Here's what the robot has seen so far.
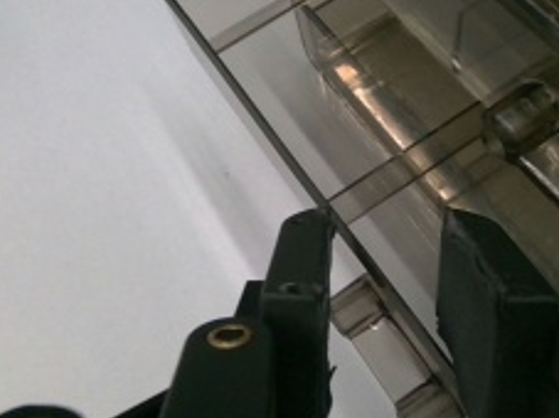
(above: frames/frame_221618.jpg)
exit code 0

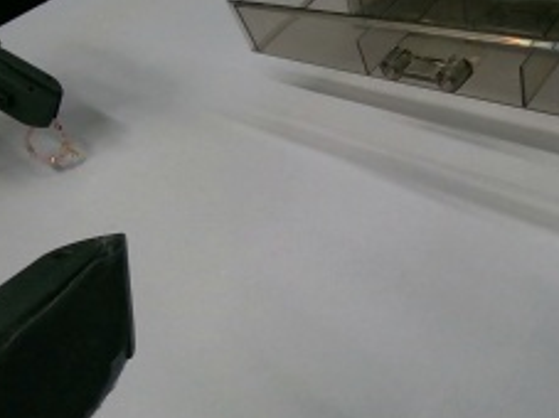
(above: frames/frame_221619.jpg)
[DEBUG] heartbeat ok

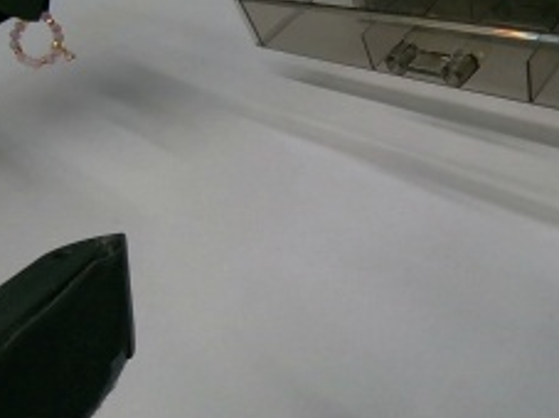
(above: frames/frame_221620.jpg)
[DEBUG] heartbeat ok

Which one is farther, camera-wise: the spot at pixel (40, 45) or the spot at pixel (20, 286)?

The spot at pixel (40, 45) is further.

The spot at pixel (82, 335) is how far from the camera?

73 millimetres from the camera.

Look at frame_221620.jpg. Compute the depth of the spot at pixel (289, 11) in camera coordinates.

That's 240 millimetres.

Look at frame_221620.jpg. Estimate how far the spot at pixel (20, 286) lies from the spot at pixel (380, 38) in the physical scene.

178 millimetres

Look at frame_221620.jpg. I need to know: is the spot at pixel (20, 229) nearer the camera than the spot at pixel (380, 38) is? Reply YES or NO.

NO

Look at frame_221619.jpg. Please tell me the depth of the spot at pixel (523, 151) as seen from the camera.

It's roughly 206 millimetres from the lens.

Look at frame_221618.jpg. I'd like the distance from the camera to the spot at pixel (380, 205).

Around 175 millimetres.

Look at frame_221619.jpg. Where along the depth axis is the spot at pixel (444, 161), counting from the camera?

Depth: 218 millimetres.

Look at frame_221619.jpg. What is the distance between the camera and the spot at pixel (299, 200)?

233 millimetres.

